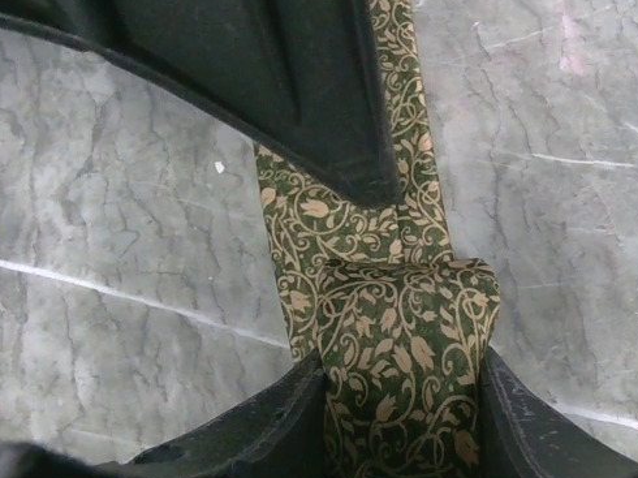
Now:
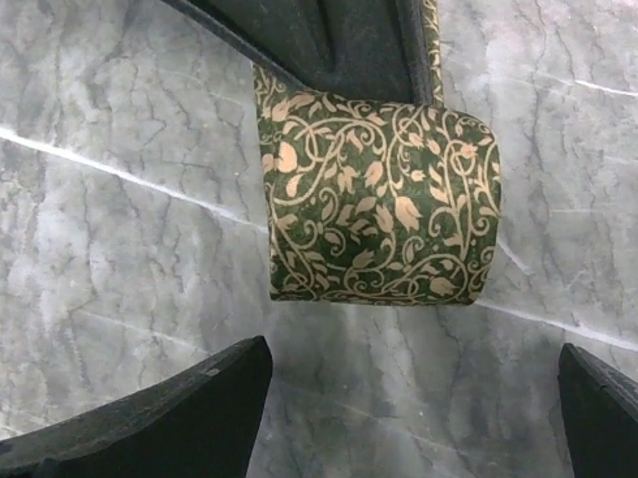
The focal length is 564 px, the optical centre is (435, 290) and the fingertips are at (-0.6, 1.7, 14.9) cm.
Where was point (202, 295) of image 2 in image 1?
[186, 402]
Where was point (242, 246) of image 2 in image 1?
[221, 351]
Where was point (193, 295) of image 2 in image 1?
[177, 403]
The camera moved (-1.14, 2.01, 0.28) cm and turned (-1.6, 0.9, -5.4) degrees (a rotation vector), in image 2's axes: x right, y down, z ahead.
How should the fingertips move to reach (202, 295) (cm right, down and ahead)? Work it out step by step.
In image 1: (186, 402)
Lens distortion: small
Without the rotation = (186, 402) rotated by (1.6, -0.9, 5.4) degrees = (168, 362)
Disparity in y = 362 − 295 = 67 px
Pixels from centre = 362 − 290 = 72 px
Depth = (focal length × move down − pixels from centre × move ahead) ÷ disparity = (564 × 2.01 − 72 × 0.28) ÷ 67 = (1133.64 − 20.16) ÷ 67 = 1113.48 ÷ 67 = 16.6 cm
Right of the camera = (x − centre x) × depth ÷ focal length = (202 − 435) × 16.6 ÷ 564 = -6.9 cm
Down from the camera = (y − centre y) × depth ÷ focal length = (295 − 290) × 16.6 ÷ 564 = 0.1 cm
From the fingertips = (right, down, depth) − fingertips = (-6.9, 0.1, 16.6) − (-0.6, 1.7, 14.9) = (-6.3, -1.6, 1.7) cm
If I closed now, would that point be between the fingertips? no
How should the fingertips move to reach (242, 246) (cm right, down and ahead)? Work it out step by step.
In image 1: (221, 351)
Lens distortion: small
Without the rotation = (221, 351) rotated by (1.6, -0.9, 5.4) degrees = (207, 315)
Disparity in y = 315 − 246 = 69 px
Pixels from centre = 315 − 290 = 25 px
Depth = (focal length × move down − pixels from centre × move ahead) ÷ disparity = (564 × 2.01 − 25 × 0.28) ÷ 69 = (1133.64 − 7) ÷ 69 = 1126.64 ÷ 69 = 16.3 cm
Right of the camera = (x − centre x) × depth ÷ focal length = (242 − 435) × 16.3 ÷ 564 = -5.6 cm
Down from the camera = (y − centre y) × depth ÷ focal length = (246 − 290) × 16.3 ÷ 564 = -1.3 cm
From the fingertips = (right, down, depth) − fingertips = (-5.6, -1.3, 16.3) − (-0.6, 1.7, 14.9) = (-5.0, -3.0, 1.4) cm
If I closed now, would that point be between the fingertips? no
